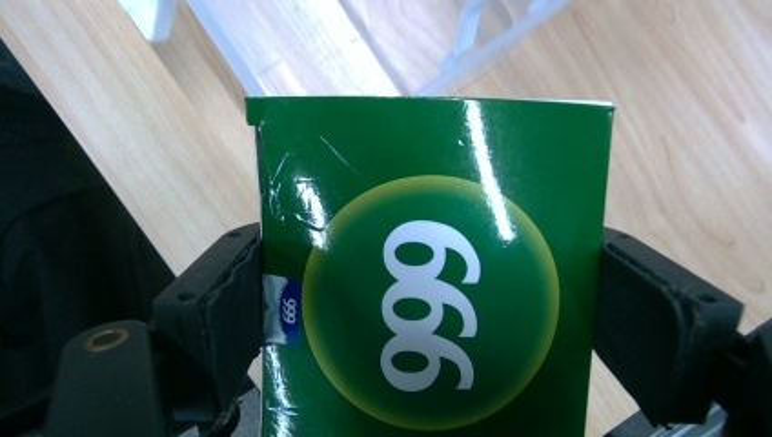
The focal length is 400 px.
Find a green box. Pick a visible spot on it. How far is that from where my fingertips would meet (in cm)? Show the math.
Where the fingertips would meet: at (416, 241), depth ~ 11.2 cm
Green box: at (432, 195), depth ~ 8.1 cm
Forward = object depth - fingertip depth = 8.1 - 11.2 = -3.1 cm
Right of the fingertips ~ 0.1 cm
Down from the fingertips ~ -1.1 cm
Total distance = sqrt(forward**2 + right**2 + down**2) = sqrt((-3.1)**2 + 0.1**2 + (-1.1)**2) = 3.3 cm
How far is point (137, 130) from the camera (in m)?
0.289
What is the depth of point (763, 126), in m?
0.297
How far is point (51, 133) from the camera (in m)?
0.327
